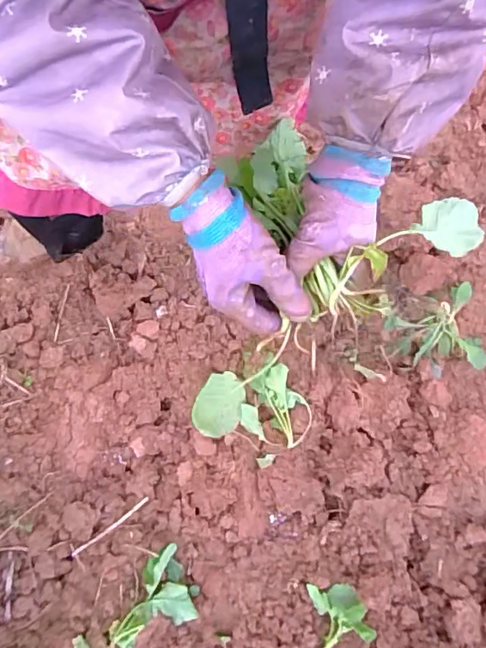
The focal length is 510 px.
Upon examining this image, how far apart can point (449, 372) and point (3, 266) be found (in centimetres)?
96.3

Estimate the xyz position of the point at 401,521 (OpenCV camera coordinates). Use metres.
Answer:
(0.285, 0.357, 0.978)

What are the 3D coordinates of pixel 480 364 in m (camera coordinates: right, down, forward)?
(0.452, 0.074, 1.021)

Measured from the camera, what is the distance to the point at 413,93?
340 mm

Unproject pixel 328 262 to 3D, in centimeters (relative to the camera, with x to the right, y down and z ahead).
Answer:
(6.9, -5.1, 41.8)

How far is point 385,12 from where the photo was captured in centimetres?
31.3

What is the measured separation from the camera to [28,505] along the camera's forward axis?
3.087ft

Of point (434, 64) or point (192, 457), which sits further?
point (192, 457)

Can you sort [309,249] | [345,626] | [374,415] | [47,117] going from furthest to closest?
[374,415], [345,626], [309,249], [47,117]

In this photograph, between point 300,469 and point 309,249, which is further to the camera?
point 300,469

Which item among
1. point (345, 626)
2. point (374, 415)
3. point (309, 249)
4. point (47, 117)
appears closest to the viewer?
point (47, 117)

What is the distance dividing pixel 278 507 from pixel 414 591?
288 mm

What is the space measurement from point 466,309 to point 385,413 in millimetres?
290

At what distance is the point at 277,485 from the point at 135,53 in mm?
882

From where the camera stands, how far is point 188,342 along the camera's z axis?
1062 millimetres

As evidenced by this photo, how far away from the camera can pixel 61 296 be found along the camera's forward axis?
3.378 feet

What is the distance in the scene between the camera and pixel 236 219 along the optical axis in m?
0.371

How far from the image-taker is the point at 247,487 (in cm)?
103.3

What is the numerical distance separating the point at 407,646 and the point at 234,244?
3.010ft

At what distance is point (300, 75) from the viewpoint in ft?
1.595

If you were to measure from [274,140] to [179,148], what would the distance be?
0.792ft

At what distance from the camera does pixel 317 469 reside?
3.456 feet

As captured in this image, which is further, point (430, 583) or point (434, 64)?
point (430, 583)
